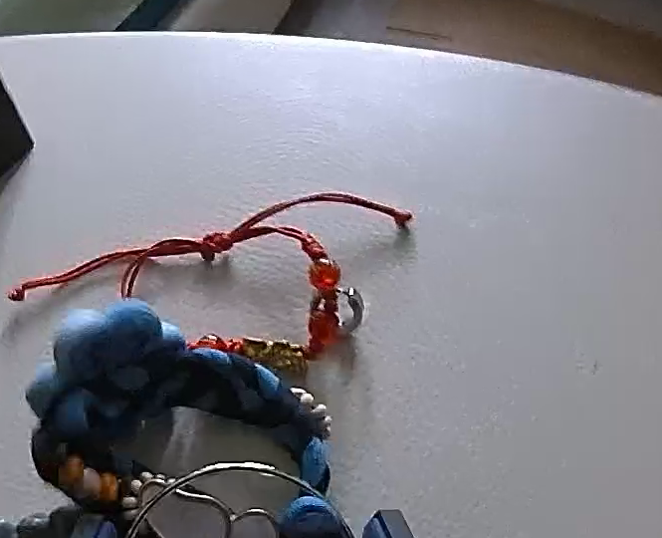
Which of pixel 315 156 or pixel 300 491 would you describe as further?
pixel 315 156

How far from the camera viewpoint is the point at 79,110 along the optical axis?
8.69 inches

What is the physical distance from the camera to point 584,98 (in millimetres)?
210

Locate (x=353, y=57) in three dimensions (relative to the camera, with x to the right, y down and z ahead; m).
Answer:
(0.011, -0.082, 0.228)

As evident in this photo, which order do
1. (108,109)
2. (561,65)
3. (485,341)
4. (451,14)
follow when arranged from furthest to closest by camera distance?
1. (451,14)
2. (561,65)
3. (108,109)
4. (485,341)

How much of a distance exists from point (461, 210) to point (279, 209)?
0.175ft

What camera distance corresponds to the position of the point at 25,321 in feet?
0.529

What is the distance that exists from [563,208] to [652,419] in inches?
2.72

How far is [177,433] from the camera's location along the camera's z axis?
13.8 centimetres

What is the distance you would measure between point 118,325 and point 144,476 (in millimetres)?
35

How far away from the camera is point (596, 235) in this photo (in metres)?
0.171

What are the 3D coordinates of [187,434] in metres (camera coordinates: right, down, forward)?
(-0.033, 0.039, 0.138)

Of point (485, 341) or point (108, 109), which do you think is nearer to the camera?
point (485, 341)

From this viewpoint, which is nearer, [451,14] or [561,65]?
[561,65]

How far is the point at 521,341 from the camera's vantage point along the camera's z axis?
0.494ft

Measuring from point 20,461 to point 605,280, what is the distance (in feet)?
0.537

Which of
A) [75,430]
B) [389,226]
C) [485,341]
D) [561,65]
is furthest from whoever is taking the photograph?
[561,65]

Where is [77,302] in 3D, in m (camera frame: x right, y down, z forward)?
(-0.072, 0.008, 0.165)

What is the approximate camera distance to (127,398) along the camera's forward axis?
12.3 cm

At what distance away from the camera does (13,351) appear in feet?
0.508

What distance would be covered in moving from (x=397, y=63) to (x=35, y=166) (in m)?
0.139

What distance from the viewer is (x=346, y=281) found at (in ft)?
0.539

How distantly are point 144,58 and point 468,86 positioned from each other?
0.425 ft
